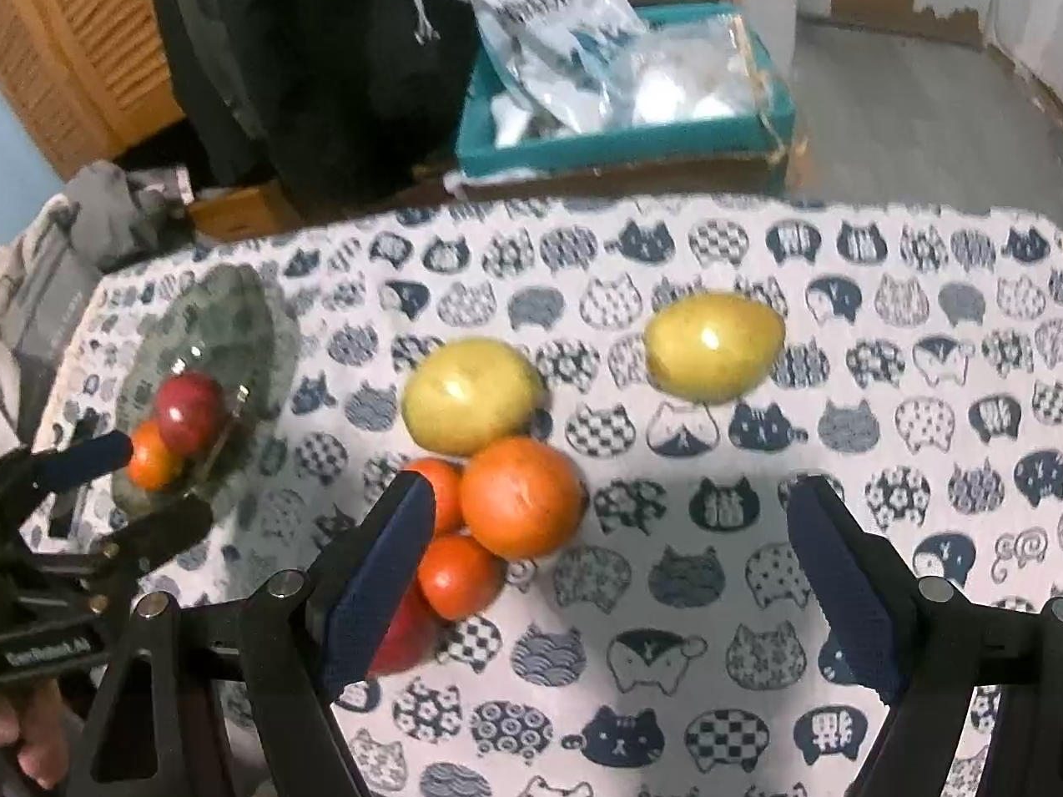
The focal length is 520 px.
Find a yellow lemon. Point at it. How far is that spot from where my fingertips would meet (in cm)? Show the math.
Where the fingertips would meet: pixel (613, 488), depth ≈ 12.9 cm
Yellow lemon: pixel (475, 391), depth ≈ 25.8 cm
Ahead = object depth - fingertip depth = 25.8 - 12.9 = 12.9 cm
Right of the fingertips ≈ -7.0 cm
Down from the fingertips ≈ -1.3 cm
Total distance = √(ahead² + right² + down²) = √(12.9² + (-7.0)² + (-1.3)²) = 14.7 cm
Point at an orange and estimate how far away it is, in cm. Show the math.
Position in the image: (521, 493)
Edge pixels: (494, 443), (549, 552)
Apparent size = √((549 - 494)² + (552 - 443)²) = 122 px
Actual size ≈ 6.1 cm
Depth = focal length · actual size / apparent size = 520 · 6.1 / 122 = 26.0 cm
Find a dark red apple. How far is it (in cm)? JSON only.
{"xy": [188, 406], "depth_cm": 29.0}
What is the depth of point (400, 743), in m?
0.195
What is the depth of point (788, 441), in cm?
28.6
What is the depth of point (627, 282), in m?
0.341
